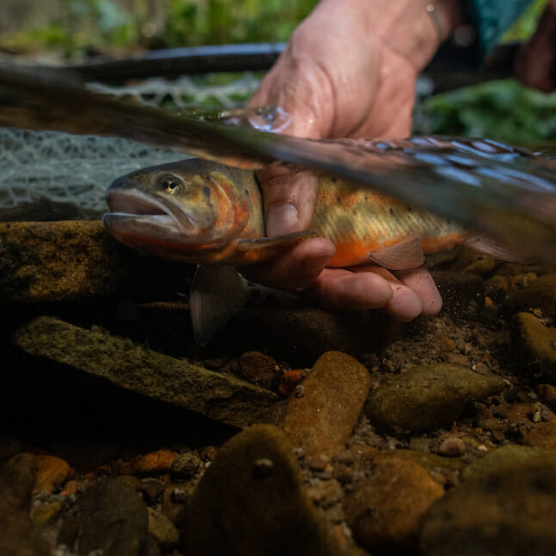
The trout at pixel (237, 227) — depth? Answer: Its depth is about 35.0 cm.
